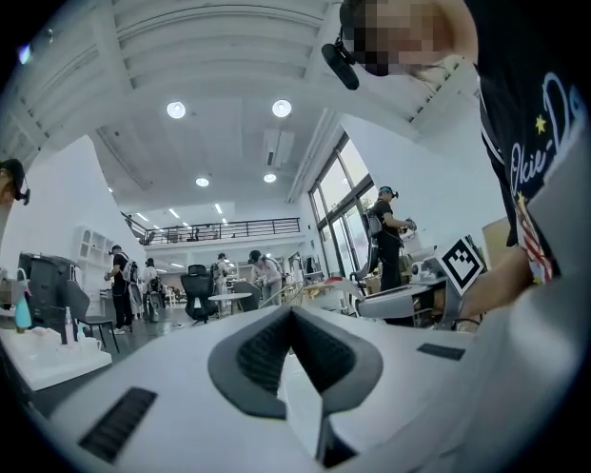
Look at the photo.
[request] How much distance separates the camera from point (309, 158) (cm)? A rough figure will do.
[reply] ~477 centimetres
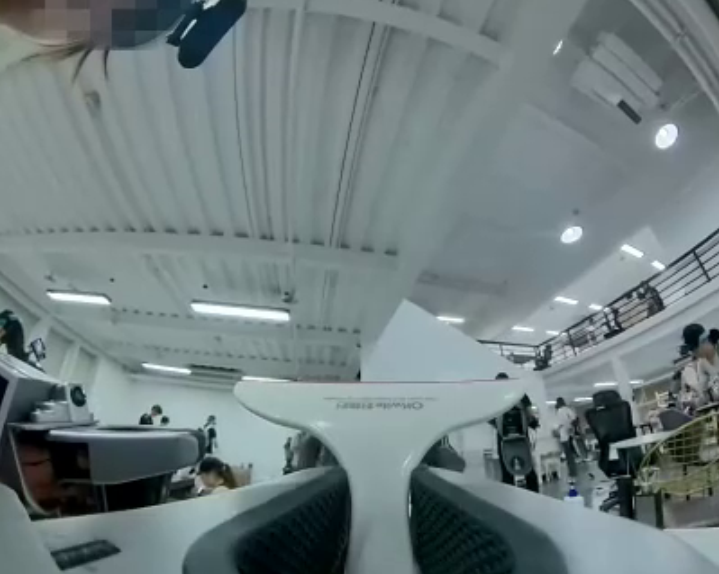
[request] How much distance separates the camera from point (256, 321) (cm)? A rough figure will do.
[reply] ~402 centimetres
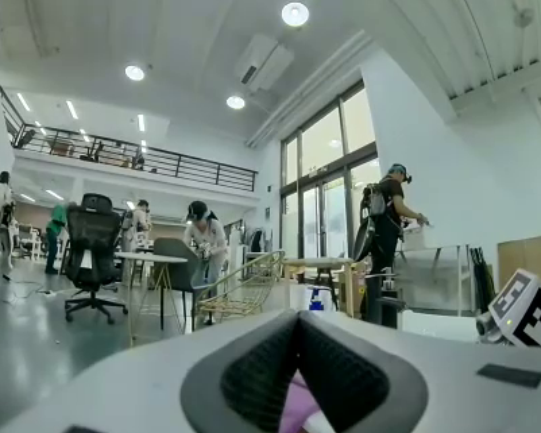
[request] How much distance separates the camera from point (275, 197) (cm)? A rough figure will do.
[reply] ~579 centimetres
